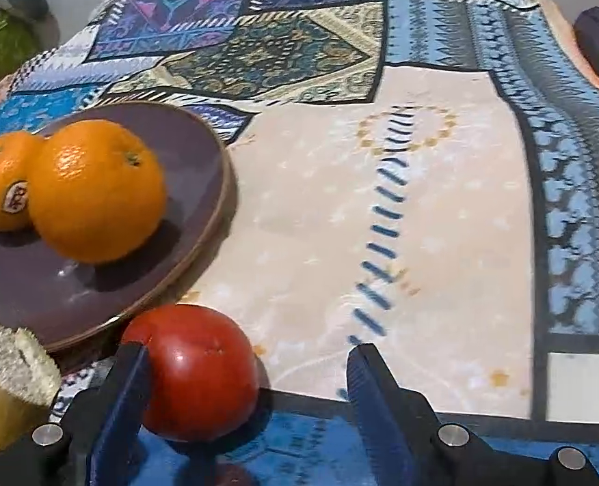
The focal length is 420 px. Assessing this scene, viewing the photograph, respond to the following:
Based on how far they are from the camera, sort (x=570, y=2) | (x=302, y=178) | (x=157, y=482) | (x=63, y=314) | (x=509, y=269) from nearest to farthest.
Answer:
1. (x=157, y=482)
2. (x=509, y=269)
3. (x=63, y=314)
4. (x=302, y=178)
5. (x=570, y=2)

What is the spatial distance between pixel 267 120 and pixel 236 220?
0.094 m

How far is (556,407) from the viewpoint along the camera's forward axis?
0.120m

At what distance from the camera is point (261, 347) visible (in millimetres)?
156

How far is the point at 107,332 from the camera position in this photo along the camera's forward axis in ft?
0.552

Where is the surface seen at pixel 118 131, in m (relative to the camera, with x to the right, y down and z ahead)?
(-0.080, -0.051, 0.173)

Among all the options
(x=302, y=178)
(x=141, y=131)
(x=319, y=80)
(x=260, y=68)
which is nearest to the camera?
(x=302, y=178)

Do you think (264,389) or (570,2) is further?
(570,2)

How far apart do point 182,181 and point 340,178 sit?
0.281 feet

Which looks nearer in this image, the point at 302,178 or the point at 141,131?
the point at 302,178

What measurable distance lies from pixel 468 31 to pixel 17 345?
1.384ft

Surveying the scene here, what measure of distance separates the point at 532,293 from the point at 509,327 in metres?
0.017

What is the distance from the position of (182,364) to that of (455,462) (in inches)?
3.17

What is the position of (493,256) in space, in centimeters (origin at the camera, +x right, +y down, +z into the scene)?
(7.7, 0.5, 15.5)

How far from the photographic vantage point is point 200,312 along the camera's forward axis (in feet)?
0.436

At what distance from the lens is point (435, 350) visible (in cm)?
14.3

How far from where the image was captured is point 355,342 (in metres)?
0.151

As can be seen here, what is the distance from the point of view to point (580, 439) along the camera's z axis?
111 mm

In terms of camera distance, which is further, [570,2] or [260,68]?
[570,2]

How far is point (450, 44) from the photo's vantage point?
13.28 inches

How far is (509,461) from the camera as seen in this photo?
69mm

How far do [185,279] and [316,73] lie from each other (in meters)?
0.233

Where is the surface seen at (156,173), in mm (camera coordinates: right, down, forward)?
(-64, -32, 183)
